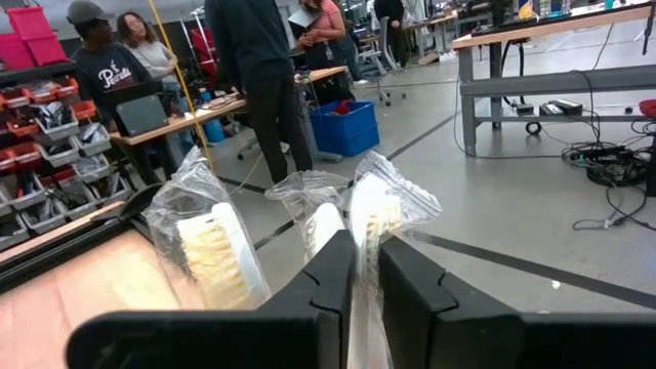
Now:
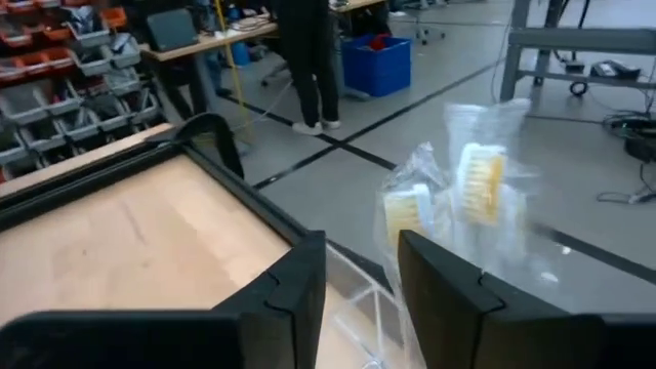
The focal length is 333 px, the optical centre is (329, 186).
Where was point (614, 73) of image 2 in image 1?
[560, 111]
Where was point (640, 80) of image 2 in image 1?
[583, 114]
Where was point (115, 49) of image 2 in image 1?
[84, 139]
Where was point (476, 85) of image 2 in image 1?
[441, 135]
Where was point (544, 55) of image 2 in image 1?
[496, 102]
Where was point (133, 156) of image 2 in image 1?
[76, 236]
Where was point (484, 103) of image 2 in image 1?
[450, 150]
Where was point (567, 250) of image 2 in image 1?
[557, 284]
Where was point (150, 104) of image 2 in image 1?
[121, 187]
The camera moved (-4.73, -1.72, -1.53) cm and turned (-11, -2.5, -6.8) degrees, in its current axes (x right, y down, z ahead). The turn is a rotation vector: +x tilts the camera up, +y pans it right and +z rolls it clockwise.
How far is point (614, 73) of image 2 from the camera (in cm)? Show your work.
Same point in image 1: (560, 111)
Lens distortion: small
Corrected for the turn = (560, 111) rotated by (11, 2.5, 6.8) degrees = (609, 69)
Disparity in x = 609 - 614 = -5 px, too small to triangulate
Depth by eye ≈ 195.6 cm
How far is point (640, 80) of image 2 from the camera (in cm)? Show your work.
Same point in image 1: (583, 114)
Lens distortion: small
Corrected for the turn = (583, 114) rotated by (11, 2.5, 6.8) degrees = (633, 75)
Disparity in x = 633 - 640 = -7 px, too small to triangulate
Depth by eye ≈ 186.7 cm
